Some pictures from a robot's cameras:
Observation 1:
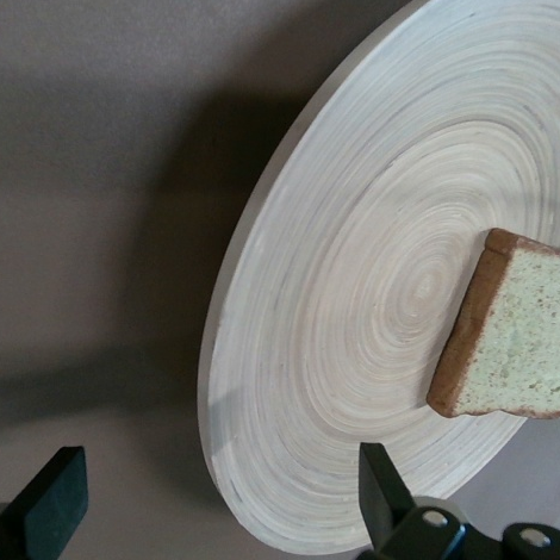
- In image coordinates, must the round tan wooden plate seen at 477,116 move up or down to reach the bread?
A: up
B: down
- B
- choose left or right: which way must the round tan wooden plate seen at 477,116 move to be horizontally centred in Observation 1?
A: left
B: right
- A
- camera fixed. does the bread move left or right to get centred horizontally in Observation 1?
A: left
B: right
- A
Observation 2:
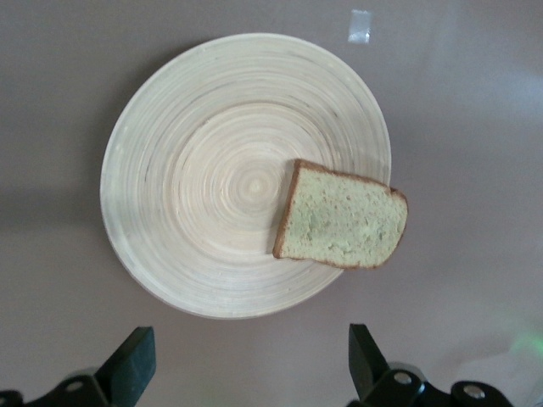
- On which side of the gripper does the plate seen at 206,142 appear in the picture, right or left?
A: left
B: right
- A
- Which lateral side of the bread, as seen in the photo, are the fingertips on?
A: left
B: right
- A
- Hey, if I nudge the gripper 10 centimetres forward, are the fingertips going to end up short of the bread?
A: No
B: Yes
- B
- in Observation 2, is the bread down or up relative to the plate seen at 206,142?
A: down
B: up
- A
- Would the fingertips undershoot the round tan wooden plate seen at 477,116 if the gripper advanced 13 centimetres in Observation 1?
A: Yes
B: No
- B
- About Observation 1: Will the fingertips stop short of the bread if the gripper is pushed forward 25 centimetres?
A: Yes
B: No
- B
